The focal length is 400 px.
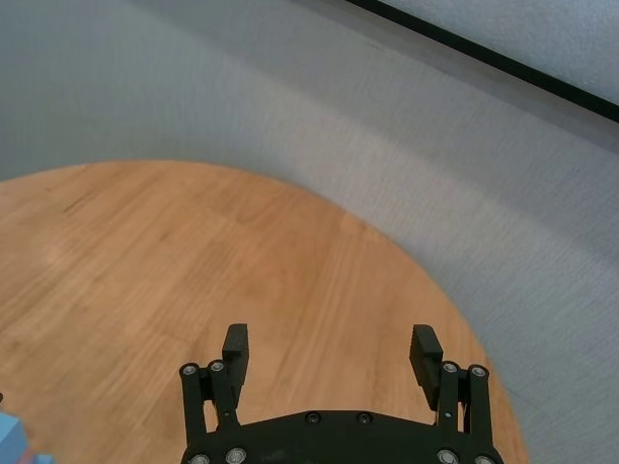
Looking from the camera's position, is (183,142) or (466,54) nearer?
(466,54)

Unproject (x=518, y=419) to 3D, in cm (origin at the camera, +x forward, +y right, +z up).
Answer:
(55.6, 29.0, -26.1)

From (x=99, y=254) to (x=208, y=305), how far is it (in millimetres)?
117

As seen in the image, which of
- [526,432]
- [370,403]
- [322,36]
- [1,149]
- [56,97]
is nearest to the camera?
[370,403]

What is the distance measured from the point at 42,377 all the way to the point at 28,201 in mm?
204

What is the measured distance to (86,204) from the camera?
0.423m

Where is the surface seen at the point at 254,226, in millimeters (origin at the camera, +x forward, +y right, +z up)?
(471, -64, 7)

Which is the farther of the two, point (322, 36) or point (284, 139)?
point (284, 139)

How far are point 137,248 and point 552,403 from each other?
0.542 m

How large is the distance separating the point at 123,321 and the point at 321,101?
328 millimetres

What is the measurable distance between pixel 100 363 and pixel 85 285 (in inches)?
3.16

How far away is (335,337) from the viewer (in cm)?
38.4

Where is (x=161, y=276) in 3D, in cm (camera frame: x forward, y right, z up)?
(38.2, -14.2, -4.2)

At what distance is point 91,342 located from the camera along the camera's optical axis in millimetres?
316

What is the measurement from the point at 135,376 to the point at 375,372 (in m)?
0.206

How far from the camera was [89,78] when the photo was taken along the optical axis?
67.5 centimetres

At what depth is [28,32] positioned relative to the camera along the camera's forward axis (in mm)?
701

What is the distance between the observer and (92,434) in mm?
270

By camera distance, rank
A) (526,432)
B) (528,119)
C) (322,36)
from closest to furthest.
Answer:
(528,119) → (322,36) → (526,432)

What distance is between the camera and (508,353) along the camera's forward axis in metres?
0.515

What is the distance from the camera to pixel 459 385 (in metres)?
0.136

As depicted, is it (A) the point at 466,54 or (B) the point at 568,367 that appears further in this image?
(B) the point at 568,367

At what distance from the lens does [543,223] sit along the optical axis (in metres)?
0.420
